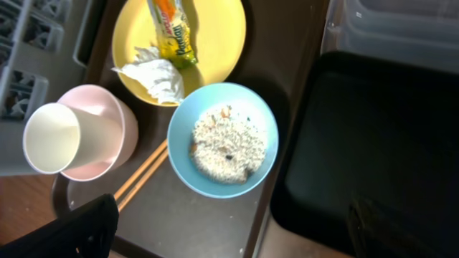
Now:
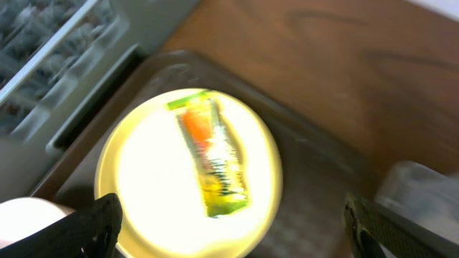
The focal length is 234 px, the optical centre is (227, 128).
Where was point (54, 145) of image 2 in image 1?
[78, 59]
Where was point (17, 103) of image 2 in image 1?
[38, 18]
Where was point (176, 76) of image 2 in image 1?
out of view
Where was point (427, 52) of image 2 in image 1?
out of view
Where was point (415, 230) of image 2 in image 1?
on the gripper
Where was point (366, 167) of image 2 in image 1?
out of view
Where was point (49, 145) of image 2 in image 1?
[74, 58]
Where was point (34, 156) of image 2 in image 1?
[67, 67]
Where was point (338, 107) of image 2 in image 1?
out of view
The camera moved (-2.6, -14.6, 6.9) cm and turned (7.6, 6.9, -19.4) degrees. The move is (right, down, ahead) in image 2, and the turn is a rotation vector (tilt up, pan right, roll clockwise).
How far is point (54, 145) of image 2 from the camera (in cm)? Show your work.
Match in image 1: (78, 59)
Lens distortion: small
With the camera's turn undone = (78, 59) rotated by (-7.6, -6.9, 19.4) degrees = (72, 36)
Parallax in y = 36 - 145 = -109 px
Pixels from centre = 36 - 128 = -92 px
Depth = (focal length * move down - pixels from centre * move ahead) / parallax = (234 * (-14.6) - (-92) * 6.9) / (-109) = (-3416.4 - (-634.8)) / (-109) = -2781.6 / (-109) = 25.5 cm
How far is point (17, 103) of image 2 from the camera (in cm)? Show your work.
Match in image 1: (38, 18)
Lens distortion: small
With the camera's turn undone = (38, 18) rotated by (-7.6, -6.9, 19.4) degrees = (49, -16)
Parallax in y = -16 - 103 = -119 px
Pixels from centre = -16 - 128 = -144 px
Depth = (focal length * move down - pixels from centre * move ahead) / parallax = (234 * (-14.6) - (-144) * 6.9) / (-119) = (-3416.4 - (-993.6)) / (-119) = -2422.8 / (-119) = 20.4 cm
